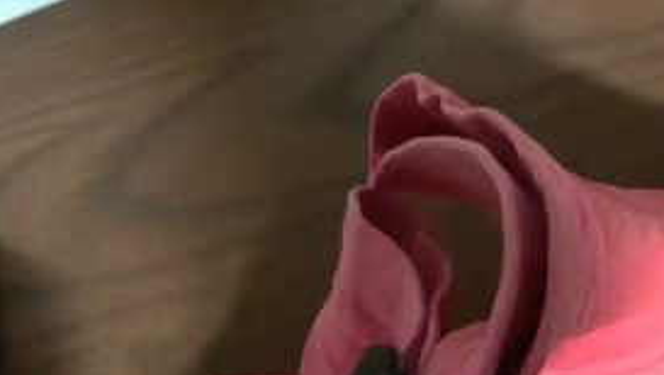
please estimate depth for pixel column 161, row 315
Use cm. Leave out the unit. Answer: 36.6
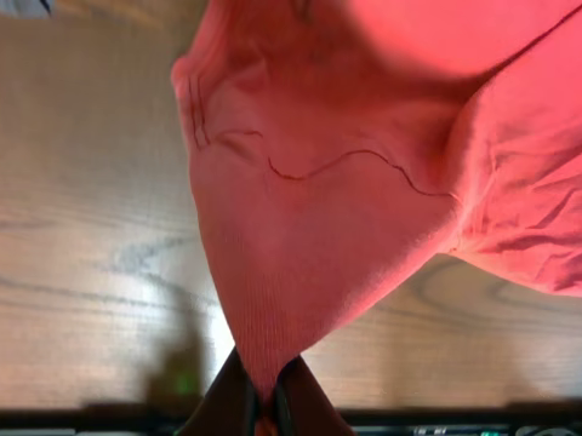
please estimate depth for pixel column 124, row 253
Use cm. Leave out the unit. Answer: 36.5
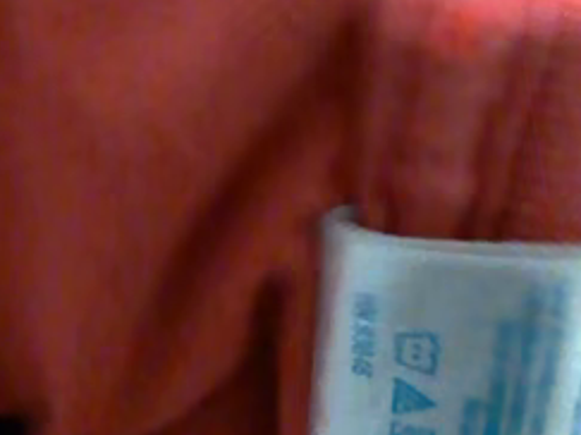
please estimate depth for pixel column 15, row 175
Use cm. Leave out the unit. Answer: 7.9
